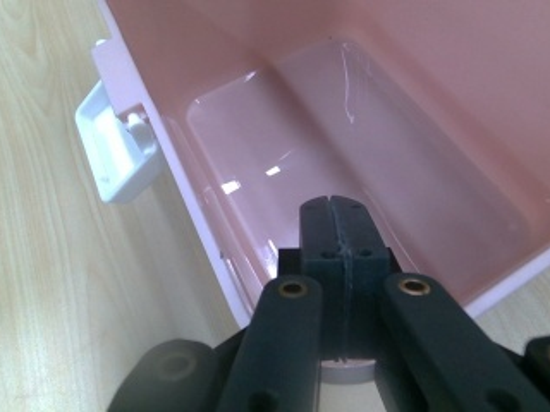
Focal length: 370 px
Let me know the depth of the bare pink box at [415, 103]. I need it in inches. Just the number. 9.6
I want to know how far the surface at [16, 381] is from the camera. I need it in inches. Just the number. 8.1
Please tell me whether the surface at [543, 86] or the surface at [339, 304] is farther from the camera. surface at [543, 86]
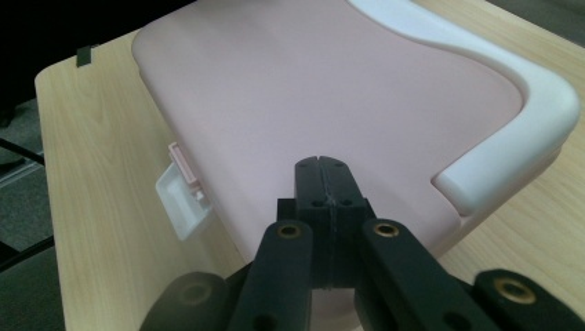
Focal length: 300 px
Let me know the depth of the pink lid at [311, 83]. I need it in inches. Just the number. 6.0
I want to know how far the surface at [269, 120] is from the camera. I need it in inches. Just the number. 5.4
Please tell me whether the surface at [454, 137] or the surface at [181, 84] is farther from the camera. surface at [181, 84]
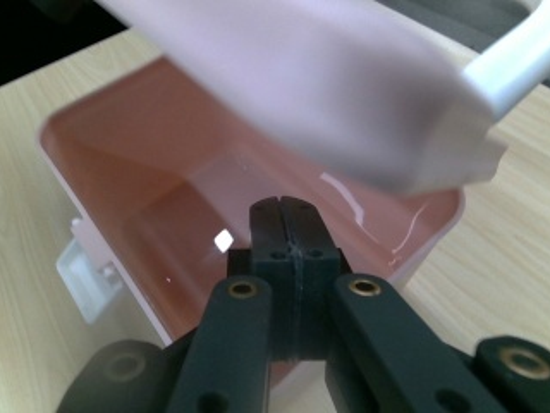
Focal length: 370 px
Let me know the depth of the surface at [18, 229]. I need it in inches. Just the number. 13.1
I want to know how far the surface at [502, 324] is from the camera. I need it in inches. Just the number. 10.8
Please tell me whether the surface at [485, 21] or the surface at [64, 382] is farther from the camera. surface at [485, 21]
